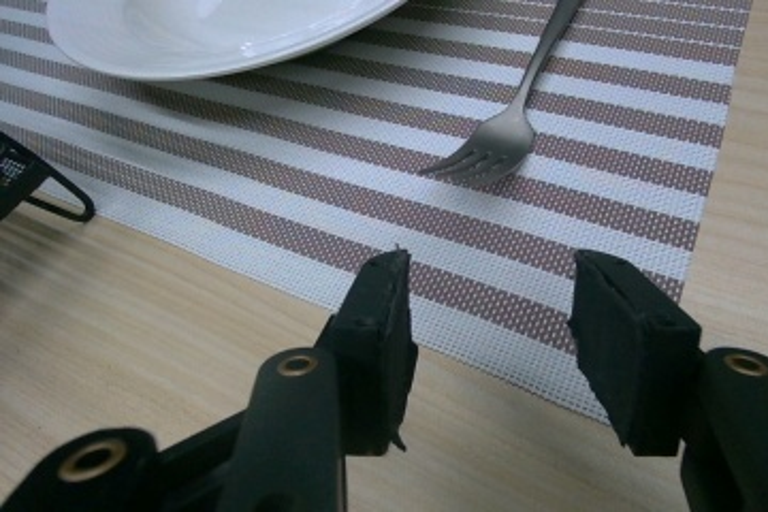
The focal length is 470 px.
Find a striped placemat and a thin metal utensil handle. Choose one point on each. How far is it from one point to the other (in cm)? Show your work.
Striped placemat: pixel (254, 165), depth ≈ 19.1 cm
Thin metal utensil handle: pixel (547, 41), depth ≈ 19.8 cm
Offset across the image ≈ 13.4 cm
Depth offset = 19.8 − 19.1 = 0.7 cm
Straight-line distance = √(offset across the image² + depth offset²) = √(13.4² + 0.7²) = 13.4 cm
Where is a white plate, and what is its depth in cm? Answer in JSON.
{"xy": [141, 39], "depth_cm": 20.9}
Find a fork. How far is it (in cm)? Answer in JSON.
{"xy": [493, 150], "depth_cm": 17.2}
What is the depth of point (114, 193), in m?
0.195
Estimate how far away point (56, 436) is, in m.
0.143
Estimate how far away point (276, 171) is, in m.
0.188
